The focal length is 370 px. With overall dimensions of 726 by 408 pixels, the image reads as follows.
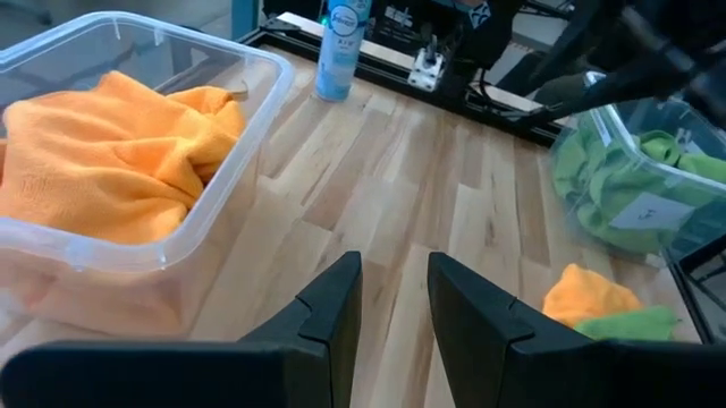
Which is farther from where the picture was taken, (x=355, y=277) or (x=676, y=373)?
(x=355, y=277)

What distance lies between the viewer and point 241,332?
0.31 metres

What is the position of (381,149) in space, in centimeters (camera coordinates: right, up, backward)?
(2.4, 8.7, -54.7)

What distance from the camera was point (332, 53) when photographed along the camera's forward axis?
55.3 cm

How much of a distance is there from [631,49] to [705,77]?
5.1 centimetres

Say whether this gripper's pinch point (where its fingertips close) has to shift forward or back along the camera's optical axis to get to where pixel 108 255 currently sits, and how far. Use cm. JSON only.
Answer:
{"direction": "forward", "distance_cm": 5.1}

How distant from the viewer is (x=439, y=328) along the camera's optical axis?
94mm

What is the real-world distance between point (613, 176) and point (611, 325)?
187 millimetres

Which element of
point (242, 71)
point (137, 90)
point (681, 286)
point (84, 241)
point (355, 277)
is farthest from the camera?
point (681, 286)

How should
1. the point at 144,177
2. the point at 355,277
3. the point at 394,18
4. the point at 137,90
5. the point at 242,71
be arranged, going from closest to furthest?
1. the point at 355,277
2. the point at 144,177
3. the point at 137,90
4. the point at 242,71
5. the point at 394,18

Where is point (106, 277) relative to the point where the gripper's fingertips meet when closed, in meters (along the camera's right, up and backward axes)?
(-0.137, -0.015, -0.068)

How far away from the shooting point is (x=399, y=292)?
377 millimetres

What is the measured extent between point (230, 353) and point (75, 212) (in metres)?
0.23

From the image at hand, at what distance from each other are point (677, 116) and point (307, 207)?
1.948ft

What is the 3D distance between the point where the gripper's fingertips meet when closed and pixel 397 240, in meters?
0.32

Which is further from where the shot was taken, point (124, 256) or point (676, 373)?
point (124, 256)

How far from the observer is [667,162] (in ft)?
1.49

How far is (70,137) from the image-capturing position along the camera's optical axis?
0.795 ft

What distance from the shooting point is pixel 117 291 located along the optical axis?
21.0 centimetres

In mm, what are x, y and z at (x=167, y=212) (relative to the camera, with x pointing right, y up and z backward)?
(-131, -3, -242)

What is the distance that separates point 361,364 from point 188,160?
215mm

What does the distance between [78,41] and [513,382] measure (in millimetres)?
388

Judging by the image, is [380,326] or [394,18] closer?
[380,326]

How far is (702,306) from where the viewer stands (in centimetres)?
46.7

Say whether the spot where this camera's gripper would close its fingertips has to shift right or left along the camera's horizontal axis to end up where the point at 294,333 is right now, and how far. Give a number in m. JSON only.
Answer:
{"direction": "left", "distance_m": 0.022}

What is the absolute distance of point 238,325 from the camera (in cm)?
31.3

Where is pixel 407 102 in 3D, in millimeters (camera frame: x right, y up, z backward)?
(77, 190, -666)
